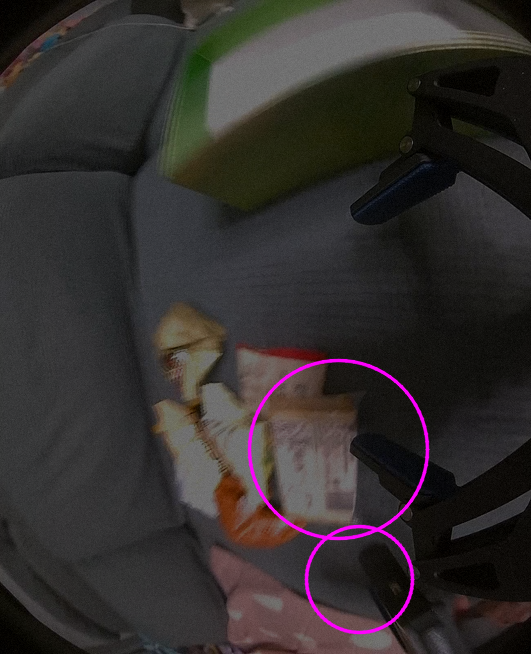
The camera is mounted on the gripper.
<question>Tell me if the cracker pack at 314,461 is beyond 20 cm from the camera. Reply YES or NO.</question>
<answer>NO</answer>
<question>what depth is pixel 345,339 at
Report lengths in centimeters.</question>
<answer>Roughly 14.6 cm</answer>
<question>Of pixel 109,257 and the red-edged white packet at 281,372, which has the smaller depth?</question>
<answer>The red-edged white packet at 281,372</answer>
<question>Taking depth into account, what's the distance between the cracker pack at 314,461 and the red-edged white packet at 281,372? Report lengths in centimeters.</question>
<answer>Roughly 6.3 cm</answer>
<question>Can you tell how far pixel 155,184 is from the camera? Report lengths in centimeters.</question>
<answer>Roughly 28.5 cm</answer>
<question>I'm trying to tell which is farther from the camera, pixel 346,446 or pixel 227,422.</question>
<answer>Pixel 227,422</answer>
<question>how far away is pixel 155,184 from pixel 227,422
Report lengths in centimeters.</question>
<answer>Roughly 32.8 cm</answer>
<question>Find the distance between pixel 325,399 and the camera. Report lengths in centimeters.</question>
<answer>Roughly 14.0 cm</answer>
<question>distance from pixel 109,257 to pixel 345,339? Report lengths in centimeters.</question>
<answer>Roughly 35.5 cm</answer>
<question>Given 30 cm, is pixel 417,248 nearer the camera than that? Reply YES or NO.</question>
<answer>YES</answer>
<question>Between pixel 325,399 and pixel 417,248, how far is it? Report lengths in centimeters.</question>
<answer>Roughly 9.9 cm</answer>
